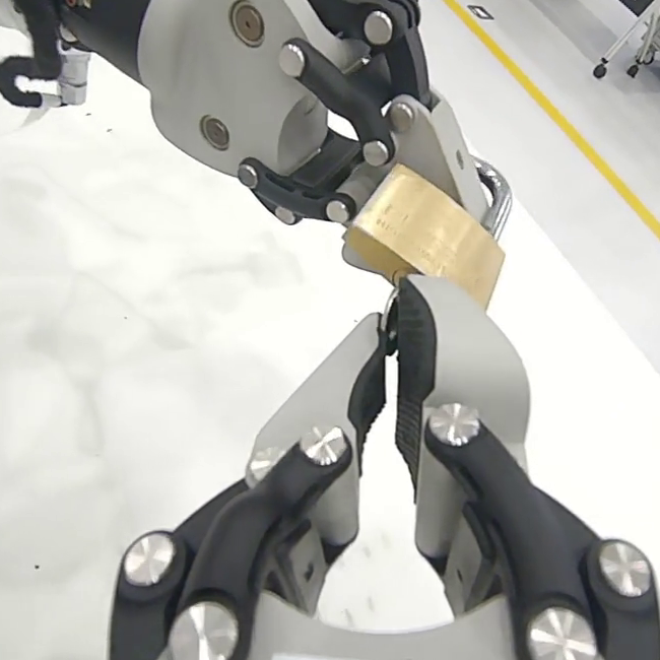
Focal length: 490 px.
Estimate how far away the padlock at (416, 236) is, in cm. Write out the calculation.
Real span ≈ 4.6 cm
Opposite edges: (364, 205), (496, 284)
Span in the image = √((496 - 364)² + (284 - 205)²) = 154 px
Depth = focal length × real span / span in the image = 490 × 4.6 / 154 = 14.6 cm
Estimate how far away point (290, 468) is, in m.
0.084
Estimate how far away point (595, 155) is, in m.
2.153
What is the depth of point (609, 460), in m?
0.377
